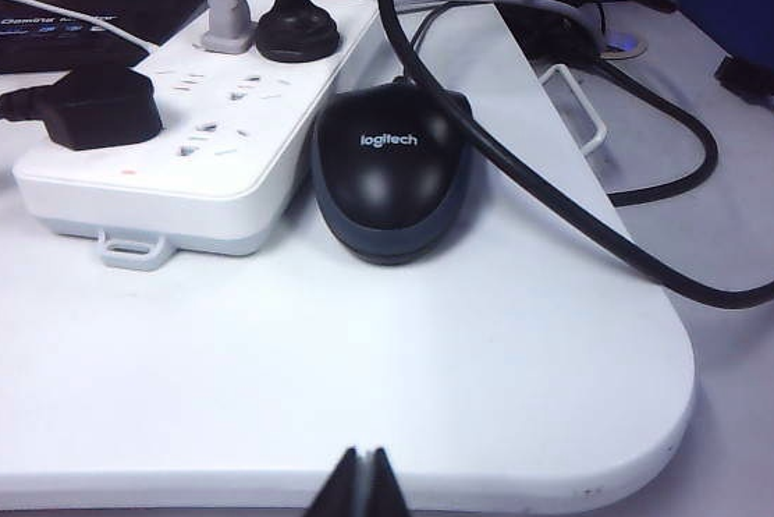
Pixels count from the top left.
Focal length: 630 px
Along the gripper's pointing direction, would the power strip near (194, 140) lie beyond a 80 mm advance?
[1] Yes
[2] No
1
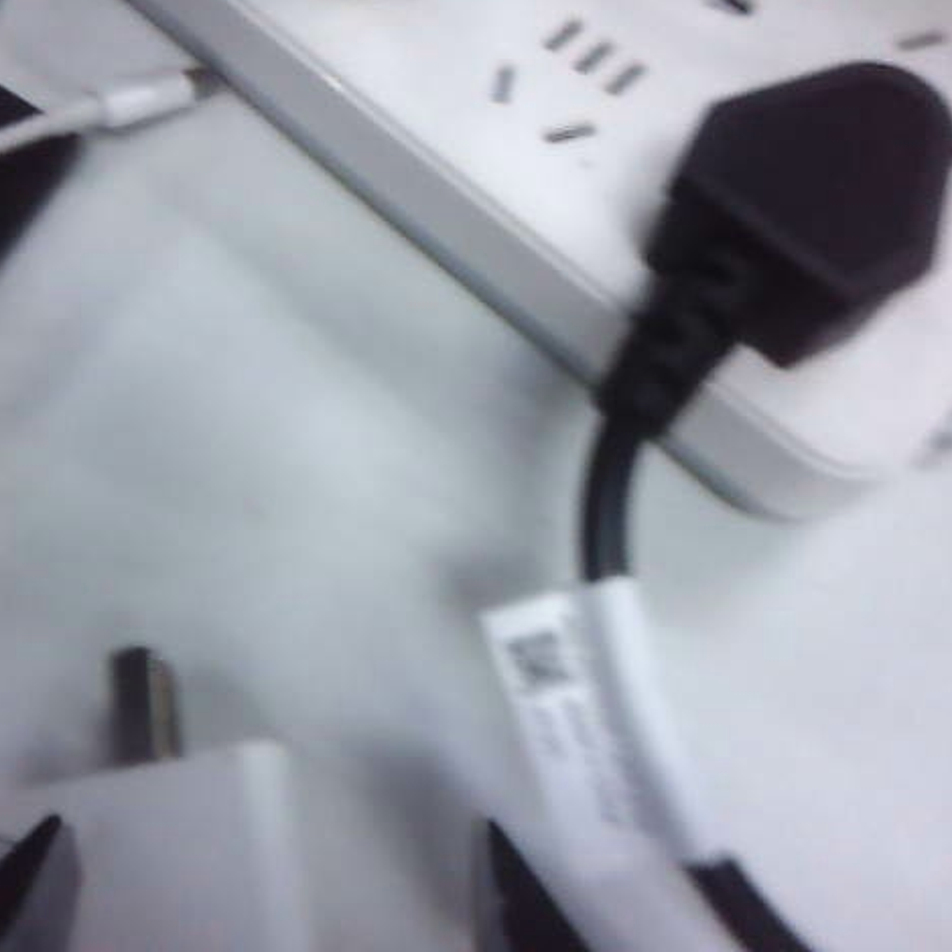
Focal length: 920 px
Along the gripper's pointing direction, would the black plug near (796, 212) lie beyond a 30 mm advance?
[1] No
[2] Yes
2
